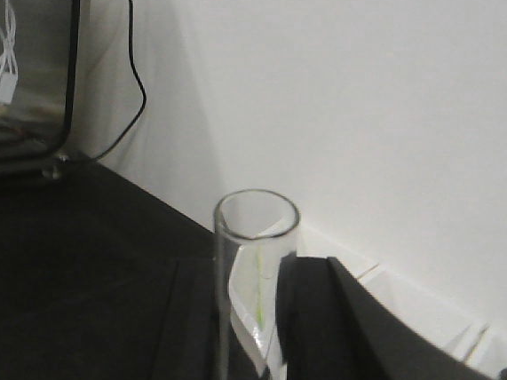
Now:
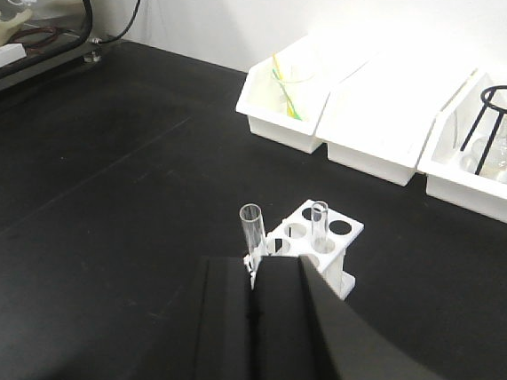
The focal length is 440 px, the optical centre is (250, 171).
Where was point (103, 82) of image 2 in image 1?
[51, 203]
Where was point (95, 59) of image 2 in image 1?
[54, 175]
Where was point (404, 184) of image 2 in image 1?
out of view
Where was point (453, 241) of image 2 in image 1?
out of view
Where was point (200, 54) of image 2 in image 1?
[172, 203]
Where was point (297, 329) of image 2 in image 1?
on the gripper
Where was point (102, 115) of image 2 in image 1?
[29, 246]
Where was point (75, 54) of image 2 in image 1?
[32, 165]
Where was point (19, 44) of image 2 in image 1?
out of view
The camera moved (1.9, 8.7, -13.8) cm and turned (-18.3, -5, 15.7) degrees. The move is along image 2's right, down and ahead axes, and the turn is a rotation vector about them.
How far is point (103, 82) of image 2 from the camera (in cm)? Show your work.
Same point in image 1: (51, 203)
Lens distortion: small
Corrected for the turn = (51, 203) rotated by (18.3, 5, -15.7) degrees = (90, 110)
Parallax in y = 110 - 82 = 28 px
Pixels from centre = 110 - 171 = -61 px
Depth = (focal length * move down - pixels from centre * move ahead) / parallax = (440 * 8.7 - (-61) * (-13.8)) / 28 = (3828 - 841.8) / 28 = 2986.2 / 28 = 106.6 cm
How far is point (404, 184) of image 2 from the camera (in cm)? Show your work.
Same point in image 1: out of view, so can't triangulate
Depth by eye: about 65.1 cm
